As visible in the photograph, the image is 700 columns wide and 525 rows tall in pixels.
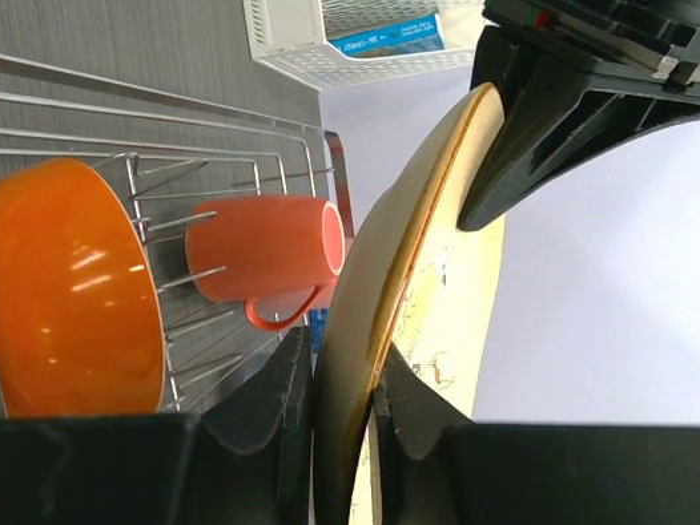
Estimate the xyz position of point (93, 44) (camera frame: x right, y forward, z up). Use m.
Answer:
(-0.173, 0.352, 0.147)

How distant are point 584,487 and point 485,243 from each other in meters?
0.24

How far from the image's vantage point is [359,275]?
0.12m

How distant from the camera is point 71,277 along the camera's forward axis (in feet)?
0.54

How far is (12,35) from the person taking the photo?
0.958 ft

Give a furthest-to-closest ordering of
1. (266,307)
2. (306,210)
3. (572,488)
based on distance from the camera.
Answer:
(266,307)
(306,210)
(572,488)

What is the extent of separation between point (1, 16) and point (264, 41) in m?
0.33

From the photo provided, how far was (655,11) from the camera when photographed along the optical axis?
0.589 ft

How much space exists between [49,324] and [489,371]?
71.7cm

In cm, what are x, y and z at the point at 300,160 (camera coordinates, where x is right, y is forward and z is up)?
(-6.8, 71.8, 14.0)

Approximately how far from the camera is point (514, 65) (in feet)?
0.66

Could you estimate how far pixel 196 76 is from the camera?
1.563ft

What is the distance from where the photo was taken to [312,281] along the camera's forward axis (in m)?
0.39

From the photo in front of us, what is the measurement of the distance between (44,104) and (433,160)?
0.27 metres

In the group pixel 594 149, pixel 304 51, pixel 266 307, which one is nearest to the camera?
pixel 594 149

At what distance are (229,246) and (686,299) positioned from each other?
655 millimetres

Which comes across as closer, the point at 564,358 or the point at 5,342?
the point at 5,342

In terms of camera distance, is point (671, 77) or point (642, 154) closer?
point (671, 77)

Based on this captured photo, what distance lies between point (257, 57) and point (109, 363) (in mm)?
499

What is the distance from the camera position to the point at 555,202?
754mm

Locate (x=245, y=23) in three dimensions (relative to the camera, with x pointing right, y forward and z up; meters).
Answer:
(-0.117, 0.587, 0.268)

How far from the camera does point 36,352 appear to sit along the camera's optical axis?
162mm

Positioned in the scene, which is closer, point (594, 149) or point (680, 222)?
point (594, 149)
